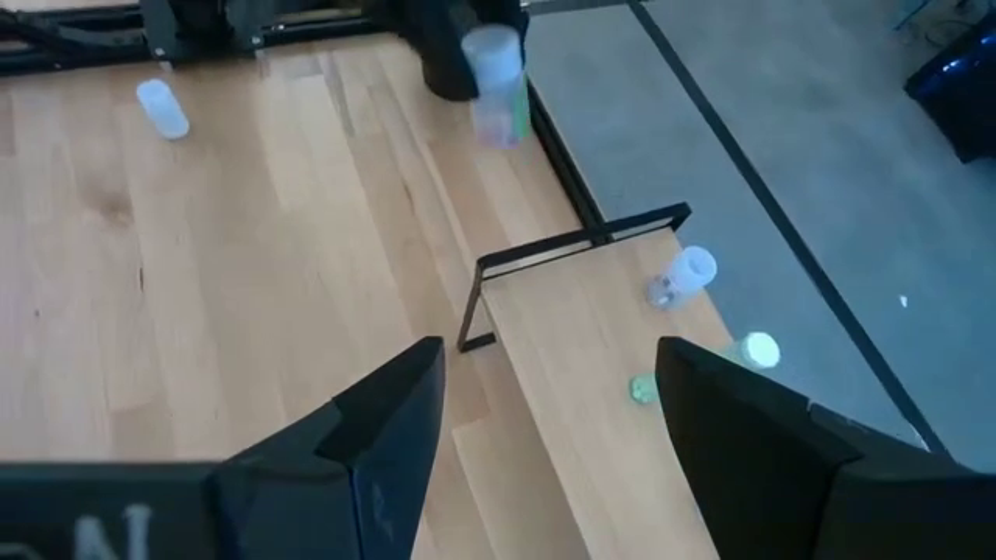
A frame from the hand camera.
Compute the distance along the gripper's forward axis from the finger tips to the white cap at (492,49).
Roughly 18.9 centimetres ahead of the tips.
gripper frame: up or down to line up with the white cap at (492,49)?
It's up.
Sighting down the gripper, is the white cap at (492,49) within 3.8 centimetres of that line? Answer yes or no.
no
